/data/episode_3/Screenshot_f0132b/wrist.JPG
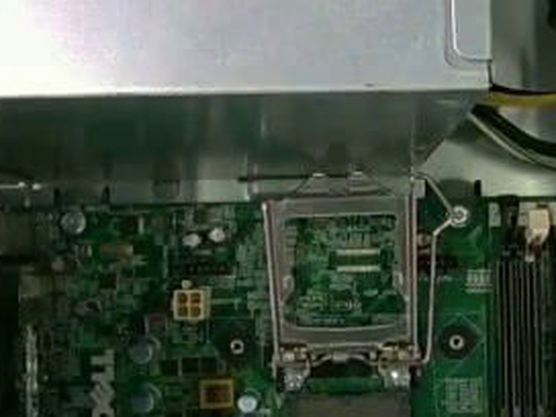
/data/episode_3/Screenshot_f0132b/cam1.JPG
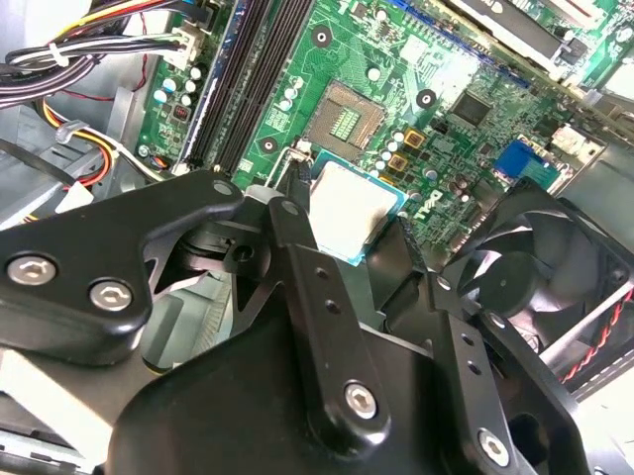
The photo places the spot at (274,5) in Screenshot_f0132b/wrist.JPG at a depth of 0.14 metres.
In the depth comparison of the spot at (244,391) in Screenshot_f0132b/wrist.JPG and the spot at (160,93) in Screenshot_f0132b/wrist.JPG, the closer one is the spot at (160,93) in Screenshot_f0132b/wrist.JPG.
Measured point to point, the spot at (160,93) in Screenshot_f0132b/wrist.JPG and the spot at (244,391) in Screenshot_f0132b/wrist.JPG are 0.16 metres apart.
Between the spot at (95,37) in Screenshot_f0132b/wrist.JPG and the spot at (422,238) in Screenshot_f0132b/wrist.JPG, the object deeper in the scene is the spot at (422,238) in Screenshot_f0132b/wrist.JPG.
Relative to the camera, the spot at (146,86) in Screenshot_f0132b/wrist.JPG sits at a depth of 0.14 metres.
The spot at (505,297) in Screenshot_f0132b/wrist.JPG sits 0.27 metres from the camera.
